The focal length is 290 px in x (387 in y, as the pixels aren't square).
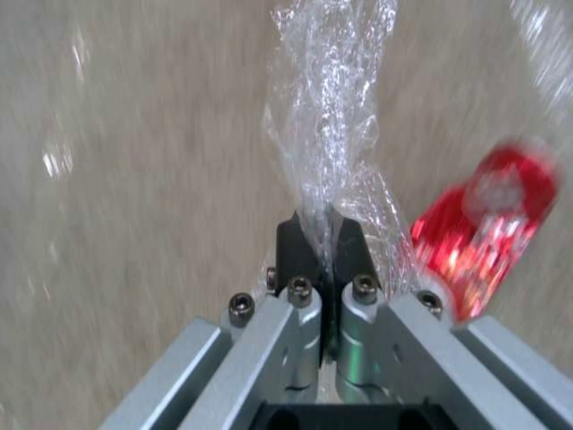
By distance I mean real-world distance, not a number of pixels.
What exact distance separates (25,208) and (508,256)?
45.6cm

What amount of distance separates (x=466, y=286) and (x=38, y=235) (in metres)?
0.399

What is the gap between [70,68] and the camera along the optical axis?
0.356m

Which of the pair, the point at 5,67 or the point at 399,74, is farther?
the point at 5,67

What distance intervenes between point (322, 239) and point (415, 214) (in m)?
0.180

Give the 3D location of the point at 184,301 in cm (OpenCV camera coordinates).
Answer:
(-9.5, 5.9, 26.8)

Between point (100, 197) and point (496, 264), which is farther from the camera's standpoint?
point (100, 197)

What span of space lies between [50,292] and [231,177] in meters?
0.197

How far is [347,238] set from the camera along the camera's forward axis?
0.117 metres

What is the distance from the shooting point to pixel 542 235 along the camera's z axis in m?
0.245

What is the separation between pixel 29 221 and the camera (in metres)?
0.308

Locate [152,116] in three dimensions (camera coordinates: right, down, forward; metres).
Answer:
(-0.151, -0.083, 0.323)

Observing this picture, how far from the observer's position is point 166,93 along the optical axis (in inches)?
12.96

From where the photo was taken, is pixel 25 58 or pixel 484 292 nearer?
pixel 484 292

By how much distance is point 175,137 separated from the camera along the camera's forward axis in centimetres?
31.3

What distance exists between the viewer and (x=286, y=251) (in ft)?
0.370

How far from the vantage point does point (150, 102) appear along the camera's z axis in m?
0.329

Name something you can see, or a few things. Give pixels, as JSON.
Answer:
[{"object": "crinkly clear plastic wrapper", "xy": [325, 137]}]
